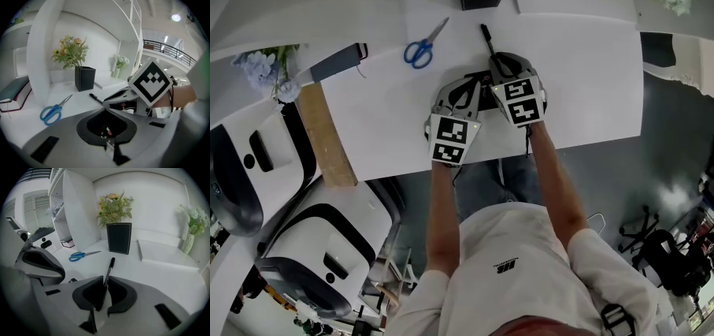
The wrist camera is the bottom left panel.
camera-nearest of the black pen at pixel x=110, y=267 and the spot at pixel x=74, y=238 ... black pen at pixel x=110, y=267
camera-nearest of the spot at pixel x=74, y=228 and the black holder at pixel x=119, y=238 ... black holder at pixel x=119, y=238
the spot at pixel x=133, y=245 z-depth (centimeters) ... 26
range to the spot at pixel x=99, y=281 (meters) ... 0.09
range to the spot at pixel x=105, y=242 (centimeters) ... 34
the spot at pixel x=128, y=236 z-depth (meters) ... 0.15
